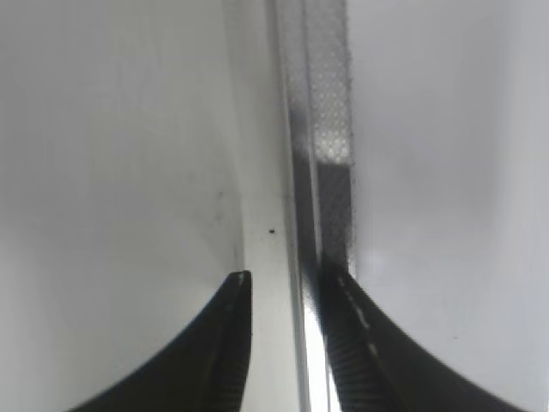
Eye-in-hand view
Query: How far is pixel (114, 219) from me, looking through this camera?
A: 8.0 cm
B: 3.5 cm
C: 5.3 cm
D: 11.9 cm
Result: D
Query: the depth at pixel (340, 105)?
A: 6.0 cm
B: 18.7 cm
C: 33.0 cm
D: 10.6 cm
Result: D
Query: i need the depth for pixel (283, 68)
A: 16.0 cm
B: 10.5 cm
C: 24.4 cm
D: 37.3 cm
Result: B
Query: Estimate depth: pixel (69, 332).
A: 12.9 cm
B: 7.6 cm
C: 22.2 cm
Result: A
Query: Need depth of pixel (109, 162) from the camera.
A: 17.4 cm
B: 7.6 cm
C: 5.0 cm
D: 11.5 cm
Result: D
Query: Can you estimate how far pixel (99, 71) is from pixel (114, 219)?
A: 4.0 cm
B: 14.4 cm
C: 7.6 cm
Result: A
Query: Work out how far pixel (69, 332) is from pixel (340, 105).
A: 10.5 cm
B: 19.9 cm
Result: A
